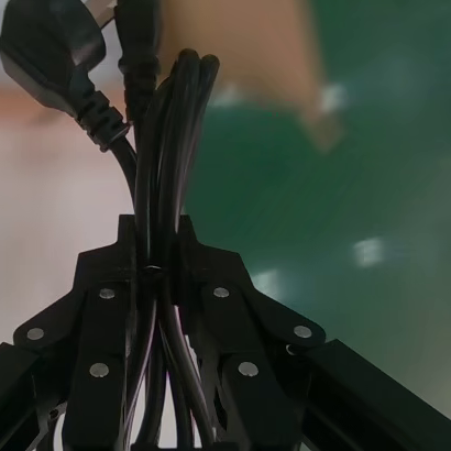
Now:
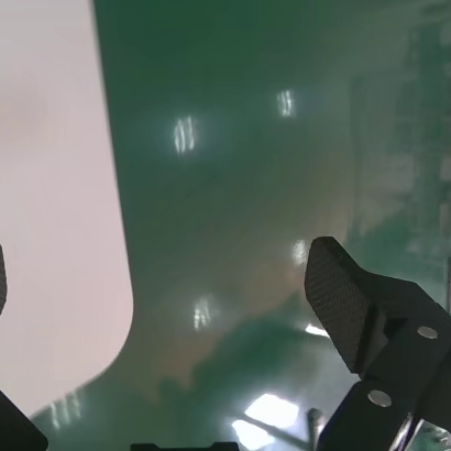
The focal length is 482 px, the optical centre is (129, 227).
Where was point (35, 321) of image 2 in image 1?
out of view
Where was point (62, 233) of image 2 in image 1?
out of view
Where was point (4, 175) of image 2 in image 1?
out of view
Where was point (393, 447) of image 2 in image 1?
on the gripper
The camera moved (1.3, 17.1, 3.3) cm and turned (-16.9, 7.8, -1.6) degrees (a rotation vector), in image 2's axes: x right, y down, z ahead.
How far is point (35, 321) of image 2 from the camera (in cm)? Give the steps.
In image 1: out of view, so can't triangulate
Depth ≈ 33.9 cm
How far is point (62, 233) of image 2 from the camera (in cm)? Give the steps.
In image 1: out of view, so can't triangulate
Depth ≈ 34.8 cm
